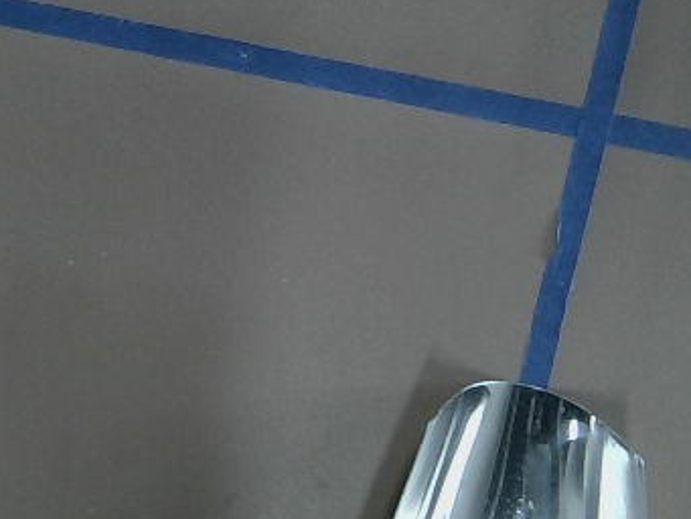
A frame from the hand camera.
What's the distance to the point at x=167, y=118 from the camera position?
(A) 9 centimetres
(B) 17 centimetres
(C) 32 centimetres
(C) 32 centimetres
If I'm looking through this camera, how far away is the point at x=404, y=120?
(A) 32 centimetres
(B) 50 centimetres
(A) 32 centimetres
Quick one: depth of the point at x=45, y=394?
(A) 32 centimetres
(B) 131 centimetres
(C) 267 centimetres
(D) 65 centimetres
(A) 32 centimetres
